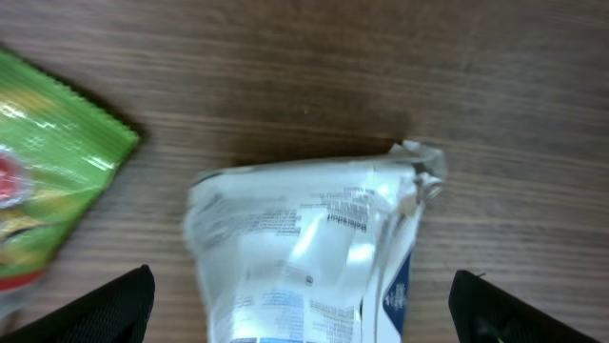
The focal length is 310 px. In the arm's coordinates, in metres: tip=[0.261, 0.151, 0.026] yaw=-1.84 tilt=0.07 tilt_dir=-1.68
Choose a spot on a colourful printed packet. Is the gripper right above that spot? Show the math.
Colourful printed packet: at (67, 144)
Spot straight below the gripper: (300, 281)
Error right in the image: about -0.076 m
Error up in the image: about 0.037 m
Image right, in the arm's axes = (cos(yaw), sin(yaw)) = (cos(-1.84), sin(-1.84)) = (-0.266, -0.964)
Image up, in the arm's axes = (-sin(yaw), cos(yaw)) = (0.964, -0.266)
Move = error right * image right + error up * image up = -0.076 * (-0.266, -0.964) + 0.037 * (0.964, -0.266) = (0.056, 0.063) m
Target = tip + move = (0.261, 0.151) + (0.056, 0.063) = (0.317, 0.214) m
Length of the move = sqrt(0.056^2 + 0.063^2) = 0.084 m
Lined up (within 0.02 m)? 0.084 >= 0.02, so no
